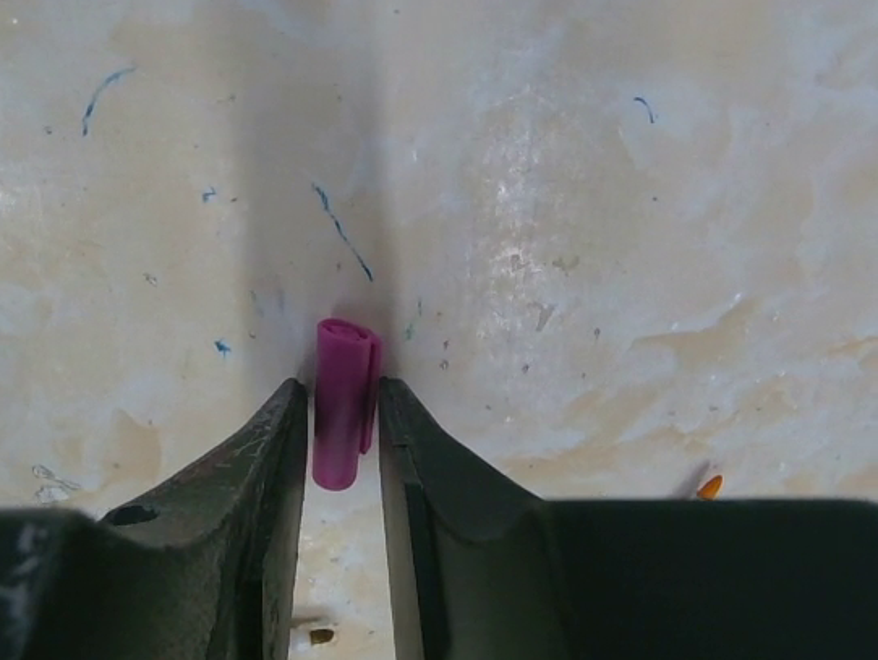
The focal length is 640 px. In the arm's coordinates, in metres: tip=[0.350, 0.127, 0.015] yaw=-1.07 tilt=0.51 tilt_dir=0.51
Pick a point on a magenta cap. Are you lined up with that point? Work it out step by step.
Magenta cap: pixel (347, 346)
Spot straight below the gripper: (343, 384)
Error right in the image ~ 0.001 m
Error up in the image ~ 0.013 m
Image right, in the arm's axes = (cos(yaw), sin(yaw)) = (cos(-1.07), sin(-1.07)) = (0.480, -0.877)
Image up, in the arm's axes = (-sin(yaw), cos(yaw)) = (0.877, 0.480)
Move = error right * image right + error up * image up = 0.001 * (0.480, -0.877) + 0.013 * (0.877, 0.480) = (0.012, 0.005) m
Goal = tip + move = (0.350, 0.127) + (0.012, 0.005) = (0.362, 0.132) m
Length of the move = sqrt(0.012**2 + 0.005**2) = 0.013 m
Lined up (within 0.02 m)? 0.013 < 0.02, so yes
